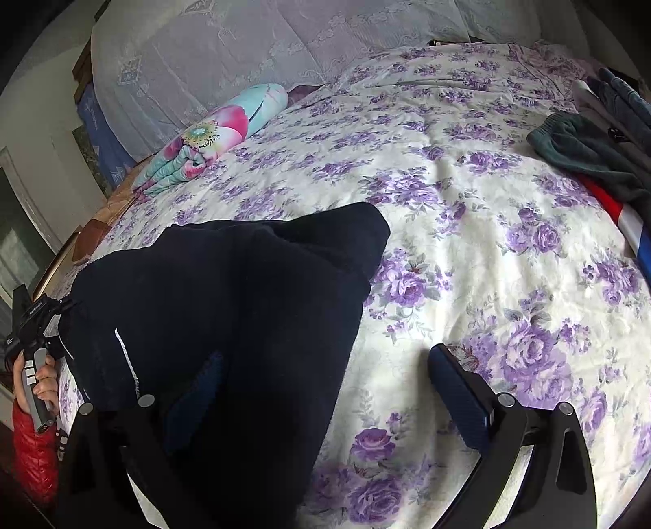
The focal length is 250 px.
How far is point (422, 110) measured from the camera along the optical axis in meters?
0.336

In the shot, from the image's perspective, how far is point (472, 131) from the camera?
23.5 cm

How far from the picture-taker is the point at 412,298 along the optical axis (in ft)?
0.406

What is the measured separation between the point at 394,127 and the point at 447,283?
0.279 meters

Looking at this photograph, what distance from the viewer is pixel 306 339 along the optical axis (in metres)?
0.096

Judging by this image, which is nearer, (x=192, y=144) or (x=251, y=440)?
(x=251, y=440)

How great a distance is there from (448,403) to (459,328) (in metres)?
0.040

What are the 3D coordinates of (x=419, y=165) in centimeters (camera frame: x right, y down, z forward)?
(8.9, -10.8, 21.3)

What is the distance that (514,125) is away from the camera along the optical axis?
223 mm

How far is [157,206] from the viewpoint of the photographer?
45.5cm

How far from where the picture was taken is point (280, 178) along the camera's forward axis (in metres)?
0.294

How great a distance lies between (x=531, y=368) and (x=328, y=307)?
98mm

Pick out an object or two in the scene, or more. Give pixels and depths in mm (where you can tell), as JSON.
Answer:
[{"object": "bed", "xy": [468, 212], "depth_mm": 152}, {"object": "pants", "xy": [228, 309]}]

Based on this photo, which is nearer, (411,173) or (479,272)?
(479,272)

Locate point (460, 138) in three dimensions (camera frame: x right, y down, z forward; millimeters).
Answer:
(157, -163, 231)

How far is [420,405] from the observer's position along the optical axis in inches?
3.49

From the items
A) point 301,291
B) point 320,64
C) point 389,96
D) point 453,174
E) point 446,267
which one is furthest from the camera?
point 320,64

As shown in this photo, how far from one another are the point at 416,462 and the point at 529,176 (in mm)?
227
